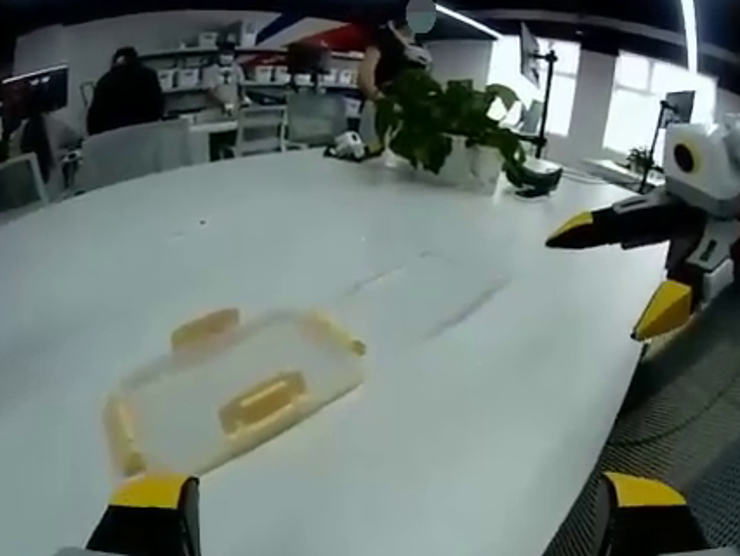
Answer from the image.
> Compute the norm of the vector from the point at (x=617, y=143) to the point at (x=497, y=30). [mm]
Around 2602 mm, point to point.
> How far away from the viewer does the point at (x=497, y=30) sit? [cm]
Somewhere near 468.0 cm.
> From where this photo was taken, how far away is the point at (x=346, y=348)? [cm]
It's 29.3 cm away.
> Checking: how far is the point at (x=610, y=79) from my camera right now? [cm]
Estimated at 391.5 cm.
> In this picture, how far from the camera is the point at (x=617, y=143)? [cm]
414.2 cm.
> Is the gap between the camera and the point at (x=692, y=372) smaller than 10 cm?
No.
